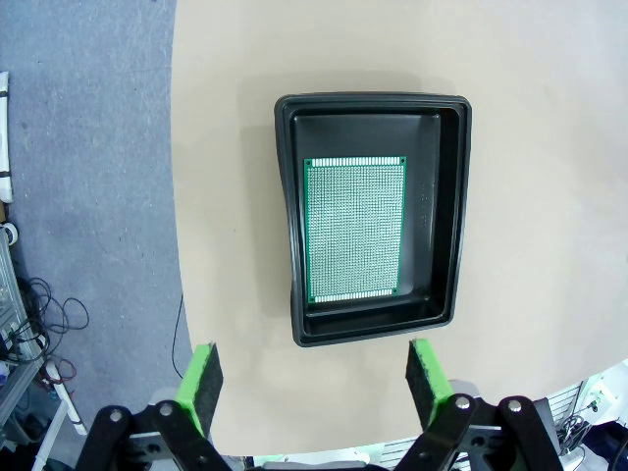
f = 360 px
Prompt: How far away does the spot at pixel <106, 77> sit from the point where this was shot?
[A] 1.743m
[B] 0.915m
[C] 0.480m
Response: B

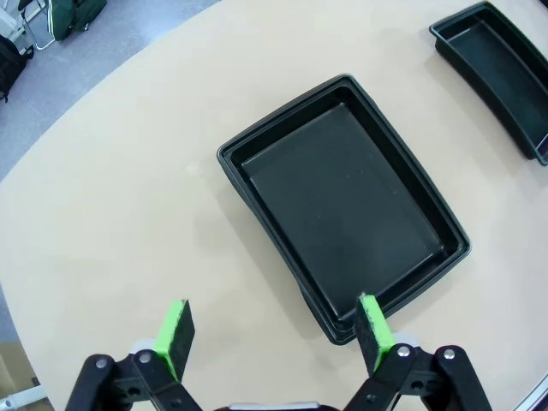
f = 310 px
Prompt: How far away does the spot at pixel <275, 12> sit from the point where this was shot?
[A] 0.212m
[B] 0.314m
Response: B

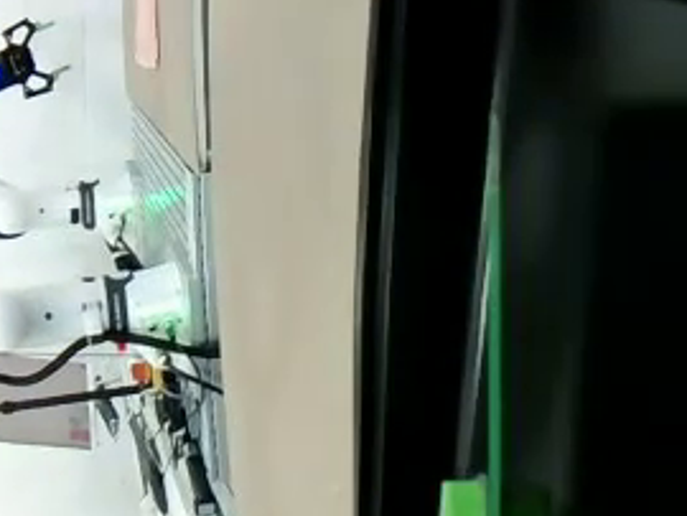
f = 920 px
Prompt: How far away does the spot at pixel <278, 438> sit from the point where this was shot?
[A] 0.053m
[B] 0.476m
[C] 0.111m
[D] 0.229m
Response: B

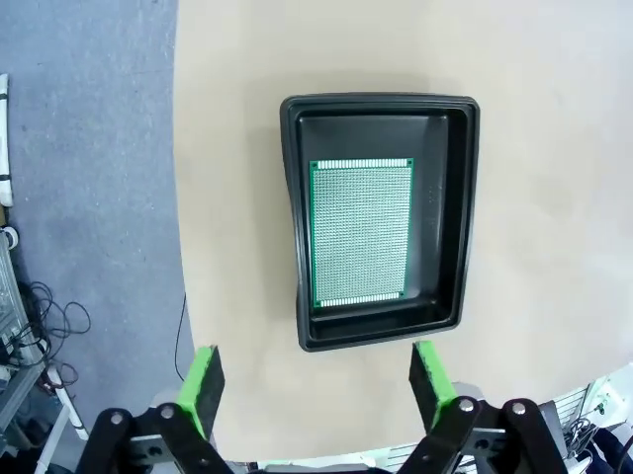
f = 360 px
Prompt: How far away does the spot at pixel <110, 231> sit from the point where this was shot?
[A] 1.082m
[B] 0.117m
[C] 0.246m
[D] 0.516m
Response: A

